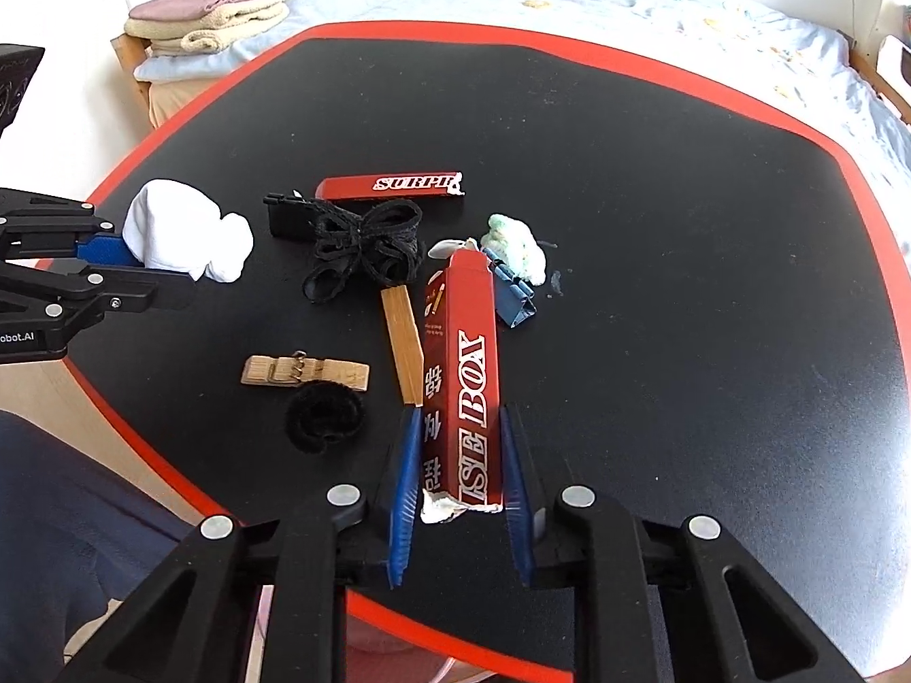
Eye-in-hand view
1. How wide is the torn red box, so I know how far to open the claw? I need it in metres. Round it.
0.02 metres
2. I want to know how far the pale green wad is from the camera. I need it in metres. Round it.
0.18 metres
3. farther from camera: the pink bin or the torn red box?
The pink bin
4. How far from the pink bin at (403, 670) is the blue clip at (511, 296)? I need it in metres. Round it.
0.46 metres
